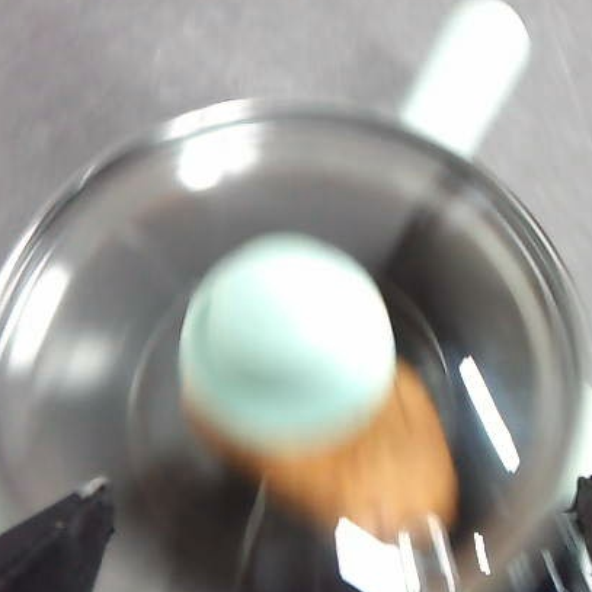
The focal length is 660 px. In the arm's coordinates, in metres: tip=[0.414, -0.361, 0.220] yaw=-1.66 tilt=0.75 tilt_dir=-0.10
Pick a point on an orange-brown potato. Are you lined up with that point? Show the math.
Orange-brown potato: pixel (386, 463)
Where the gripper would land if it went straight down: (349, 534)
Offset right in the picture ≈ 0.010 m
Offset up in the picture ≈ 0.017 m
Picture right, in the arm's axes = (cos(yaw), sin(yaw)) = (cos(-1.66), sin(-1.66)) = (-0.089, -0.996)
Picture up, in the arm's axes = (-sin(yaw), cos(yaw)) = (0.996, -0.089)
Move = offset right × picture right + offset up × picture up = 0.010 × (-0.089, -0.996) + 0.017 × (0.996, -0.089) = (0.016, -0.011) m
New position = tip + move = (0.414, -0.361) + (0.016, -0.011) = (0.430, -0.372) m
Length of the move = √(0.016² + (-0.011)²) = 0.019 m
Lined up (within 0.02 m)? 0.019 < 0.02, so yes
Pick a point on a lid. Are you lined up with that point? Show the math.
Lid: pixel (89, 326)
Where the gripper would land if it went straight down: (349, 534)
Offset right in the picture ≈ -0.075 m
Offset up in the picture ≈ 0.058 m
Picture right, in the arm's axes = (cos(yaw), sin(yaw)) = (cos(-1.66), sin(-1.66)) = (-0.089, -0.996)
Picture up, in the arm's axes = (-sin(yaw), cos(yaw)) = (0.996, -0.089)
Move = offset right × picture right + offset up × picture up = -0.075 × (-0.089, -0.996) + 0.058 × (0.996, -0.089) = (0.064, 0.070) m
New position = tip + move = (0.414, -0.361) + (0.064, 0.070) = (0.478, -0.291) m
Length of the move = √(0.064² + 0.070²) = 0.095 m
Lined up (within 0.02 m)? 0.095 ≥ 0.02, so no
